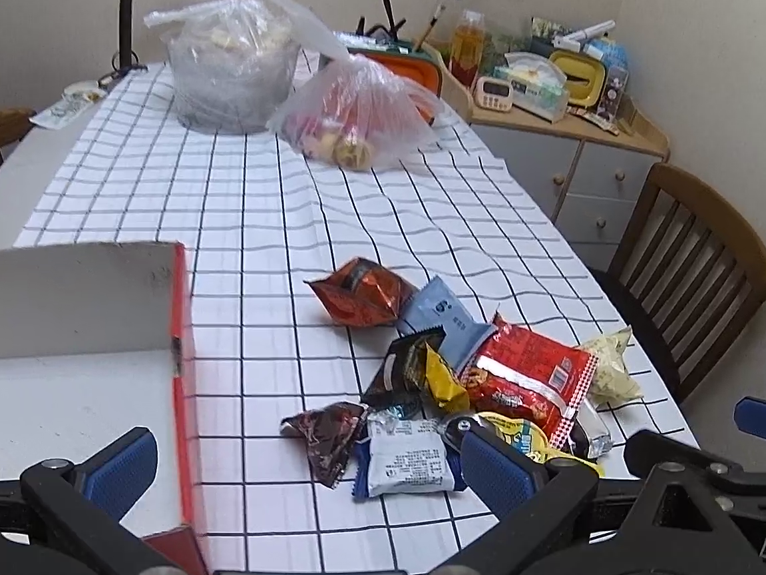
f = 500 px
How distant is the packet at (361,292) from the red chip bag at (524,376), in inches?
They're about 5.8 in apart.
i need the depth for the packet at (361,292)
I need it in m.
It's roughly 0.402 m from the lens.
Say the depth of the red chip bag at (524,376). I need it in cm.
36.7 cm or so.
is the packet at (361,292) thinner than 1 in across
No.
